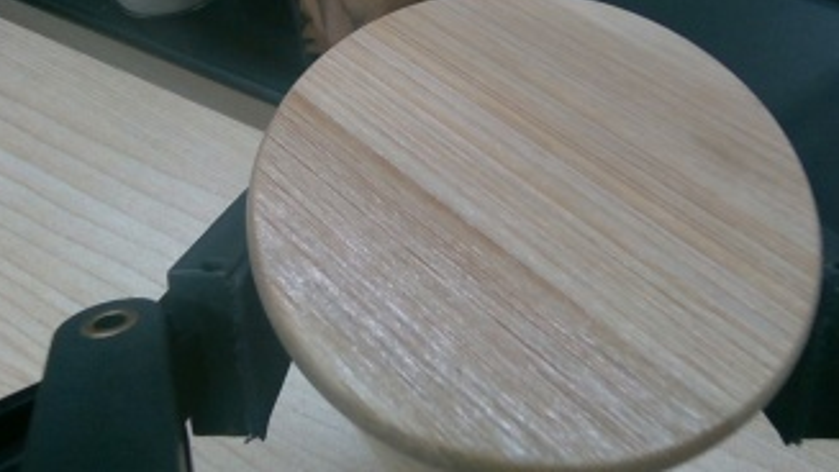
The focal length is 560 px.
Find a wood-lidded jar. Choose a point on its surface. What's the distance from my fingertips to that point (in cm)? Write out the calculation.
Where the fingertips would meet: at (492, 197), depth ≈ 11.2 cm
Wood-lidded jar: at (534, 214), depth ≈ 6.9 cm
Forward = object depth − fingertip depth = 6.9 − 11.2 = -4.3 cm
Right of the fingertips ≈ 0.2 cm
Down from the fingertips ≈ 0.0 cm
Distance = √(forward² + right² + down²) = √((-4.3)² + 0.2² + 0.0²) = 4.3 cm
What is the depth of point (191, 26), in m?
0.244
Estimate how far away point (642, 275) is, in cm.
6.5
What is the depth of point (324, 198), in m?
0.070
